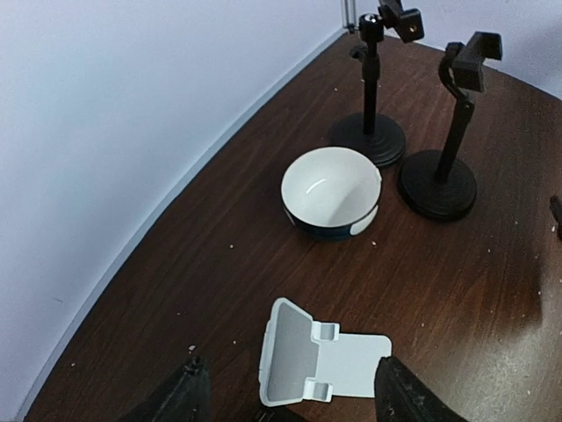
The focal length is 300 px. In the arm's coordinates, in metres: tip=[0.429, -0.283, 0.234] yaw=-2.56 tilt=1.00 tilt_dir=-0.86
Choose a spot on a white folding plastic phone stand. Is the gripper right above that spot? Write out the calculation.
White folding plastic phone stand: pixel (311, 362)
Where the gripper would land: (326, 380)
Gap right in the picture ≈ -0.010 m
Gap up in the picture ≈ 0.015 m
Picture right, in the arm's axes = (cos(yaw), sin(yaw)) = (cos(-2.56), sin(-2.56)) = (-0.836, -0.549)
Picture up, in the arm's axes = (-sin(yaw), cos(yaw)) = (0.549, -0.836)
Move = gap right × picture right + gap up × picture up = -0.010 × (-0.836, -0.549) + 0.015 × (0.549, -0.836) = (0.017, -0.007) m
Goal = tip + move = (0.429, -0.283) + (0.017, -0.007) = (0.446, -0.290) m
Length of the move = √(0.017² + (-0.007)²) = 0.018 m
Lined up (within 0.02 m)? 0.018 < 0.02, so yes
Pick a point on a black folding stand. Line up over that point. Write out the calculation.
Black folding stand: pixel (435, 182)
Where the gripper would land: (326, 380)
Gap right in the picture ≈ 0.153 m
Gap up in the picture ≈ 0.225 m
Picture right, in the arm's axes = (cos(yaw), sin(yaw)) = (cos(-2.56), sin(-2.56)) = (-0.836, -0.549)
Picture up, in the arm's axes = (-sin(yaw), cos(yaw)) = (0.549, -0.836)
Move = gap right × picture right + gap up × picture up = 0.153 × (-0.836, -0.549) + 0.225 × (0.549, -0.836) = (-0.004, -0.272) m
Goal = tip + move = (0.429, -0.283) + (-0.004, -0.272) = (0.425, -0.555) m
Length of the move = √((-0.004)² + (-0.272)²) = 0.272 m
Lined up to begin with (within 0.02 m)? 0.272 ≥ 0.02, so no
